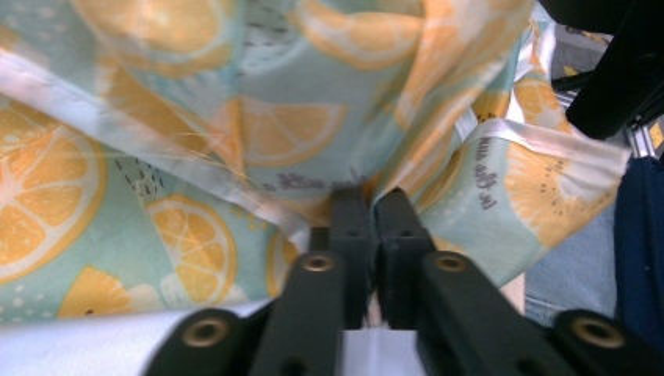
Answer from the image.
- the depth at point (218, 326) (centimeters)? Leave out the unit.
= 5.6
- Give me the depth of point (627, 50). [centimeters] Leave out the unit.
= 34.9
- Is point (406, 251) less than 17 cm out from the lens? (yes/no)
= Yes.
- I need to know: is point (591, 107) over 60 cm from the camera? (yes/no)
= No.
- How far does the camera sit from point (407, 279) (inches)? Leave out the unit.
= 3.1
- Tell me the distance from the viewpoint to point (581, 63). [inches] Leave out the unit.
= 53.2
